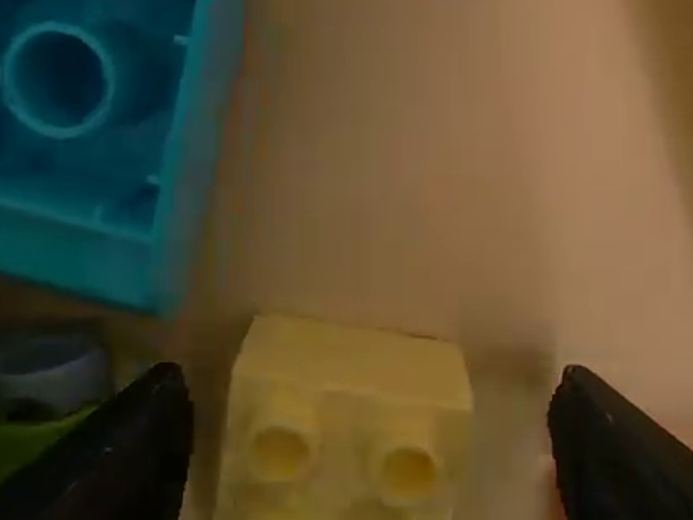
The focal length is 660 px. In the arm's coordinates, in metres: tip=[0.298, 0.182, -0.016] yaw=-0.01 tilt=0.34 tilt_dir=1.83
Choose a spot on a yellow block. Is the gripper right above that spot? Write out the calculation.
Yellow block: pixel (346, 435)
Spot straight below the gripper: (368, 403)
Offset right in the image ≈ -0.002 m
Offset up in the image ≈ 0.002 m
Image right, in the arm's axes = (cos(yaw), sin(yaw)) = (cos(-0.01), sin(-0.01)) = (1.000, -0.010)
Image up, in the arm's axes = (-sin(yaw), cos(yaw)) = (0.010, 1.000)
Move = offset right · image right + offset up · image up = -0.002 · (1.000, -0.010) + 0.002 · (0.010, 1.000) = (-0.002, 0.002) m
Goal = tip + move = (0.298, 0.182) + (-0.002, 0.002) = (0.296, 0.184) m
Length of the move = √((-0.002)² + 0.002²) = 0.003 m
Lined up (within 0.02 m)? 0.003 < 0.02, so yes
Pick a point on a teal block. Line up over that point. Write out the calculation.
Teal block: pixel (57, 76)
Spot straight below the gripper: (368, 403)
Offset right in the image ≈ -0.036 m
Offset up in the image ≈ 0.048 m
Image right, in the arm's axes = (cos(yaw), sin(yaw)) = (cos(-0.01), sin(-0.01)) = (1.000, -0.010)
Image up, in the arm's axes = (-sin(yaw), cos(yaw)) = (0.010, 1.000)
Move = offset right · image right + offset up · image up = -0.036 · (1.000, -0.010) + 0.048 · (0.010, 1.000) = (-0.036, 0.048) m
Goal = tip + move = (0.298, 0.182) + (-0.036, 0.048) = (0.262, 0.230) m
Length of the move = √((-0.036)² + 0.048²) = 0.060 m
Lined up already (within 0.02 m)? 0.060 ≥ 0.02, so no
